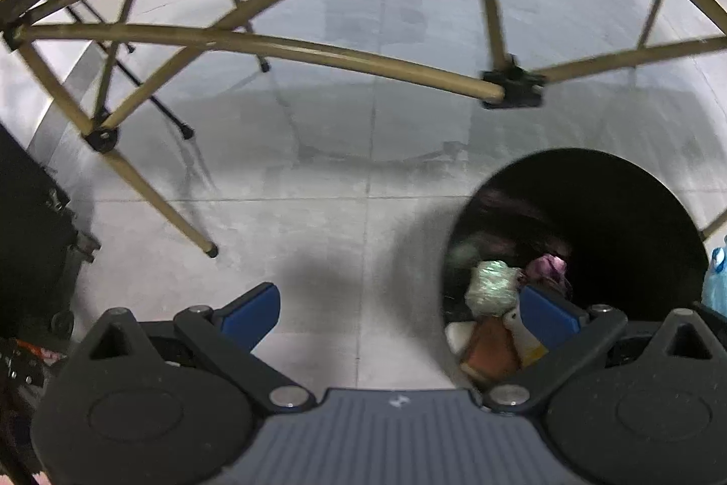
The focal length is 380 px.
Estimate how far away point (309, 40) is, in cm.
78.7
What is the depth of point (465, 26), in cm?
77.1
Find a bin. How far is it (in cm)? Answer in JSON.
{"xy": [630, 210], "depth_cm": 28.5}
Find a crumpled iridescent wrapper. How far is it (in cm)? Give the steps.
Location: (491, 284)
Edge pixels: (492, 260), (492, 315)
Span in pixels = 315 - 260 = 55 px
Real span ≈ 6.2 cm
Distance = focal length × real span / span in pixels = 380 × 6.2 / 55 = 42.8 cm
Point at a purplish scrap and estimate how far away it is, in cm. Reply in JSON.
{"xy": [547, 266], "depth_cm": 39.4}
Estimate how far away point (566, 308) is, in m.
0.104
